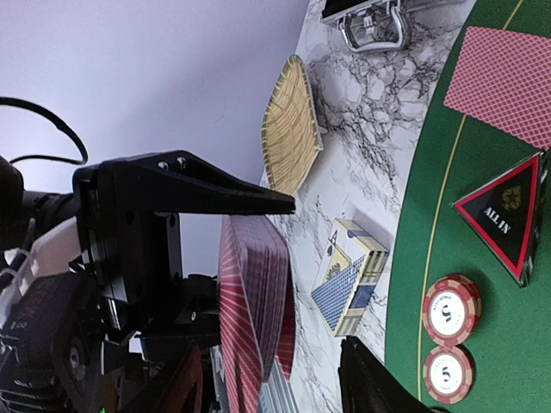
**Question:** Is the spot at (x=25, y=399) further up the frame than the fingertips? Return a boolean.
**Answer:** false

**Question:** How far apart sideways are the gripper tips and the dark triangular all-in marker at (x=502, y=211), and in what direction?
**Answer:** right by 12.0 centimetres

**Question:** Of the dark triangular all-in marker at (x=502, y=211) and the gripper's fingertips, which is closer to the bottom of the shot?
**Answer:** the gripper's fingertips

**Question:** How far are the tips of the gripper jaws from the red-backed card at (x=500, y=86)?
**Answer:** 18.7 centimetres

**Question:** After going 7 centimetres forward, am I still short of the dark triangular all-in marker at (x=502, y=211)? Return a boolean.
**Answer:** false

